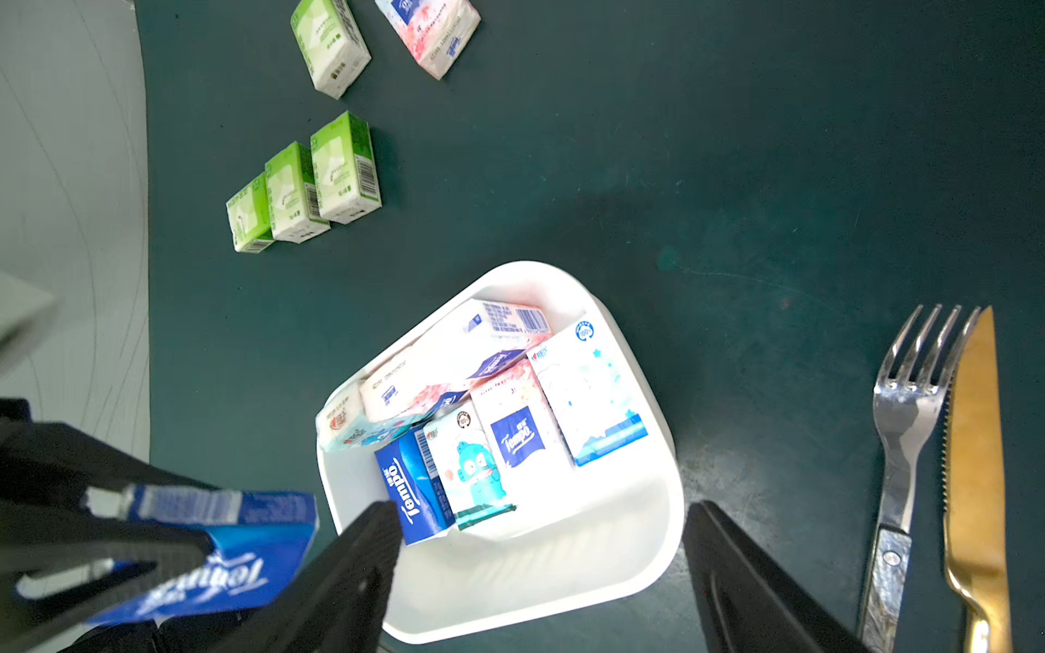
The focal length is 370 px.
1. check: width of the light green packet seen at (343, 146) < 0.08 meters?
yes
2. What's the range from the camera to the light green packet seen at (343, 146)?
0.32 meters
